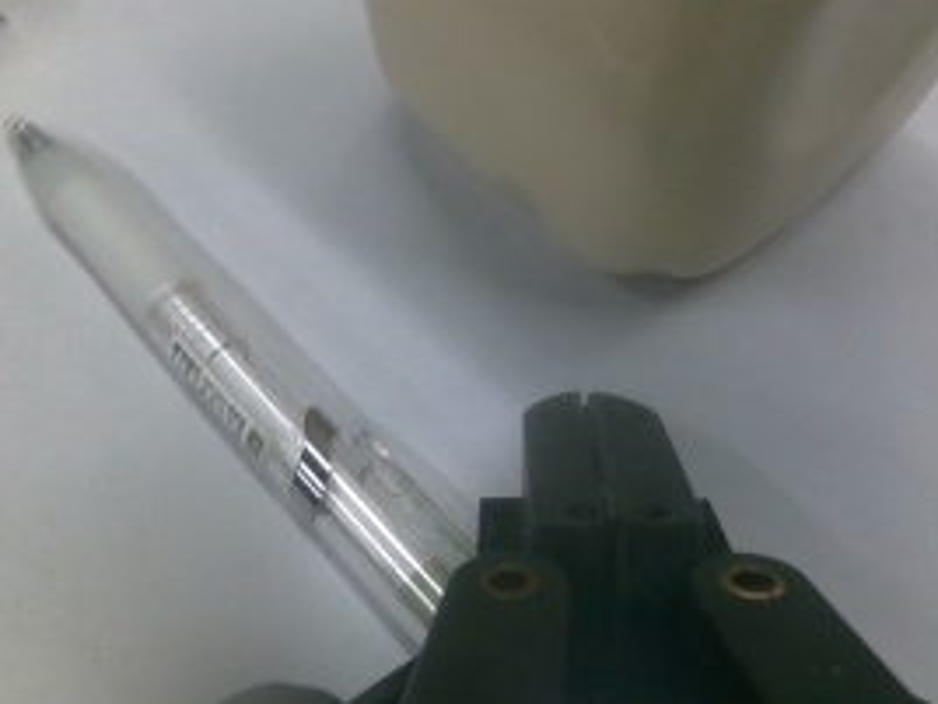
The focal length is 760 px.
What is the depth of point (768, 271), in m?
0.13
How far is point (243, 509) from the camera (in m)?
0.11
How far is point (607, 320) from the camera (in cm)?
12.7
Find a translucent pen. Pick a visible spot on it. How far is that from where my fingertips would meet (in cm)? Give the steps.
Where the fingertips would meet: at (577, 456), depth ≈ 11.2 cm
Translucent pen: at (330, 471), depth ≈ 10.7 cm
Ahead = object depth - fingertip depth = 10.7 - 11.2 = -0.5 cm
Right of the fingertips ≈ -3.5 cm
Down from the fingertips ≈ 0.2 cm
Distance = √(ahead² + right² + down²) = √((-0.5)² + (-3.5)² + 0.2²) = 3.5 cm
